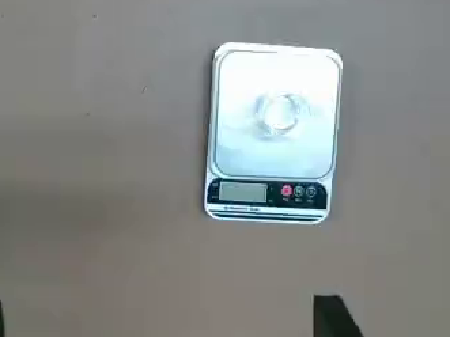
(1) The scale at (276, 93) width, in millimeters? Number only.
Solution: 141
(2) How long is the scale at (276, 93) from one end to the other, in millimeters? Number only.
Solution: 203
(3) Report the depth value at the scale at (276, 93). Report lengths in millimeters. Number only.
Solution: 583
